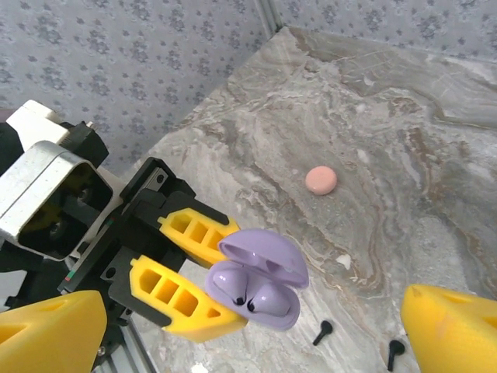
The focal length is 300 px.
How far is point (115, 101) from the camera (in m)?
0.70
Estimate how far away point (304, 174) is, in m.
0.52
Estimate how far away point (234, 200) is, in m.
0.55
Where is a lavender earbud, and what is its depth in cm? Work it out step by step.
Pixel: (269, 301)
Opposite edges: (256, 293), (283, 316)
Size in pixels = √((283 - 256)² + (316 - 293)²) = 35 px
Physical size ≈ 1.6 cm
Depth = focal length · physical size / size in pixels = 300 · 1.6 / 35 = 13.7 cm
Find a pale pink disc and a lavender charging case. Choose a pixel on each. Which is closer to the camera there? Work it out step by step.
Pale pink disc: pixel (321, 178), depth ≈ 47.8 cm
Lavender charging case: pixel (259, 252), depth ≈ 14.0 cm
Compare the depths: 14.0 < 47.8
Closer: lavender charging case
